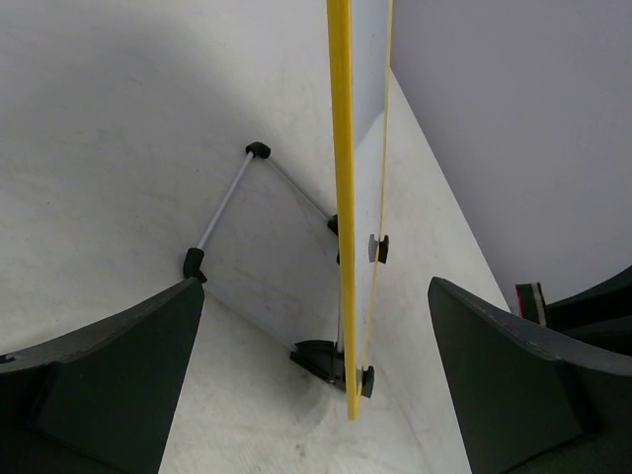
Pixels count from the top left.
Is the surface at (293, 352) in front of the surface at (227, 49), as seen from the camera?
yes
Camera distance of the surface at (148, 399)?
4.1 in
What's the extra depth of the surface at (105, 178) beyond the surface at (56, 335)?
1.9 in
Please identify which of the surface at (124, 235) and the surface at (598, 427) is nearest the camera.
the surface at (598, 427)
